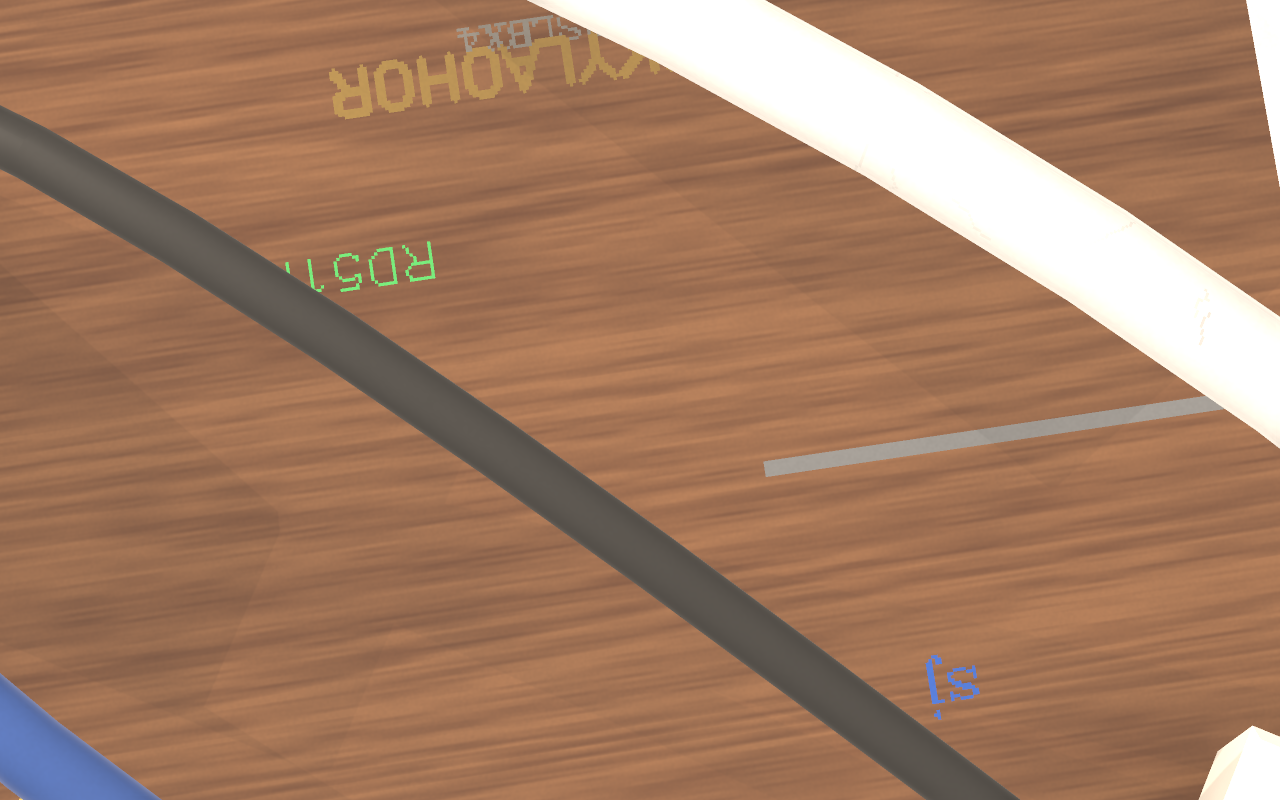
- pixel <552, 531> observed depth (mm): 853
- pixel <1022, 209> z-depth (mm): 551
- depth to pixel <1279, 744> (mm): 797
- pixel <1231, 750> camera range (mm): 819
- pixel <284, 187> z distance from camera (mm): 865
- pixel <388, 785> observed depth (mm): 845
